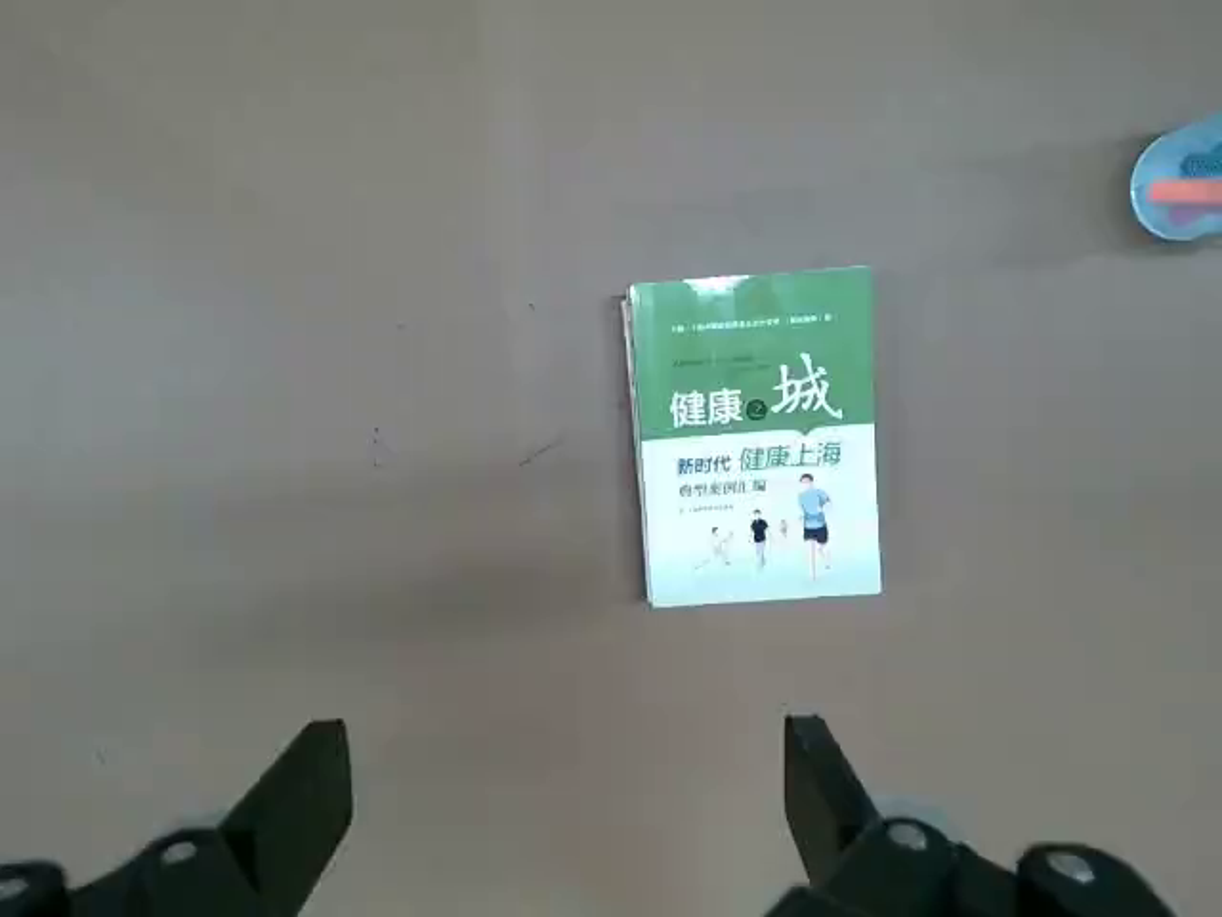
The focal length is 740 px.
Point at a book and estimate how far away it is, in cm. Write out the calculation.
Pixel: (749, 367)
Opposite edges: (746, 278), (766, 598)
Span in pixels = sqrt((766 - 746)^2 + (598 - 278)^2) = 321 px
Physical span ≈ 23.6 cm
Distance = focal length * physical span / span in pixels = 740 * 23.6 / 321 = 54.4 cm
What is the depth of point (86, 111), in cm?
55.2
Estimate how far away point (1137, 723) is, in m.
0.61
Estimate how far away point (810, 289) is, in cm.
52.7
